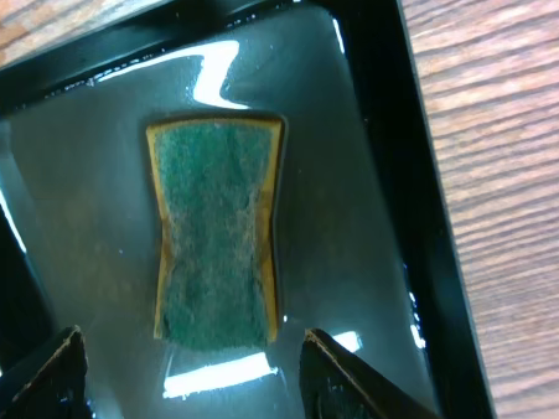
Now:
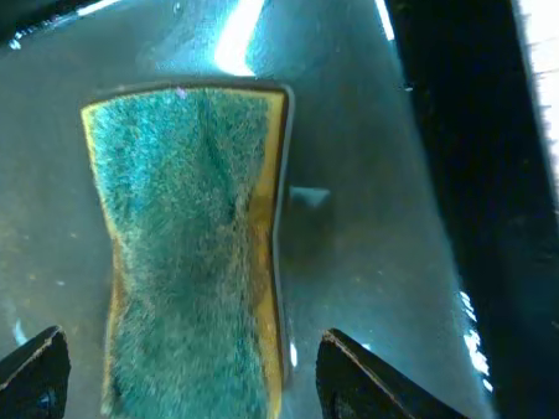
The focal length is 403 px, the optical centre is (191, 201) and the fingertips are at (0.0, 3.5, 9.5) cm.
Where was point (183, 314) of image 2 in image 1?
[214, 268]
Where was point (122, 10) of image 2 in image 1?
[167, 63]
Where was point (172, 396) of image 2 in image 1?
[205, 324]
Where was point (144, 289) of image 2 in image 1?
[187, 252]
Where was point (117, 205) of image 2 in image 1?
[171, 196]
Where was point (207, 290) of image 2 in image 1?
[229, 253]
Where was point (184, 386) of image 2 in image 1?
[213, 317]
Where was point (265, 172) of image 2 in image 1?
[269, 176]
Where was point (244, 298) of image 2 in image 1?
[253, 258]
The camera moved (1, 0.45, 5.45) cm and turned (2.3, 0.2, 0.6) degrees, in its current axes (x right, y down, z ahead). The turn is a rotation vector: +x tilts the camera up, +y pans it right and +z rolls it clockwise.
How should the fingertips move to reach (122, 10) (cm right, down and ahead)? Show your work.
Match in image 1: (167, 63)
Lens distortion: small
Without the rotation = (167, 63) rotated by (-2.3, -0.2, -0.6) degrees = (165, 81)
Shift in y = 81 - 10 = 71 px
Pixels from centre = 81 - 201 = -120 px
Depth = (focal length × move down - pixels from centre × move ahead) / shift = (403 × 0.45 - (-120) × 5.45) / 71 = (181.35 - (-654)) / 71 = 835.35 / 71 = 11.8 cm
Right of the camera = (x - centre x) × depth / focal length = (122 - 191) × 11.8 / 403 = -2.0 cm
Down from the camera = (y - centre y) × depth / focal length = (10 - 201) × 11.8 / 403 = -5.6 cm
Offset = (right, down, depth) - fingertips = (-2.0, -5.6, 11.8) - (0.0, 3.5, 9.5) = (-2.0, -9.1, 2.3) cm
Between the fingers? no
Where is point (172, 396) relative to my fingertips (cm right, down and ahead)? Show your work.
Match in image 1: (205, 324)
Lens distortion: small
Without the rotation = (205, 324) rotated by (-2.3, -0.2, -0.6) degrees = (205, 342)
Shift in y = 342 - 396 = -54 px
Pixels from centre = 342 - 201 = 141 px
Depth = (focal length × move down - pixels from centre × move ahead) / shift = (403 × 0.45 - 141 × 5.45) / (-54) = (181.35 - 768.45) / (-54) = -587.1 / (-54) = 10.9 cm
Right of the camera = (x - centre x) × depth / focal length = (172 - 191) × 10.9 / 403 = -0.5 cm
Down from the camera = (y - centre y) × depth / focal length = (396 - 201) × 10.9 / 403 = 5.3 cm
Offset = (right, down, depth) - fingertips = (-0.5, 5.3, 10.9) - (0.0, 3.5, 9.5) = (-0.5, 1.8, 1.4) cm
Between the fingers? no
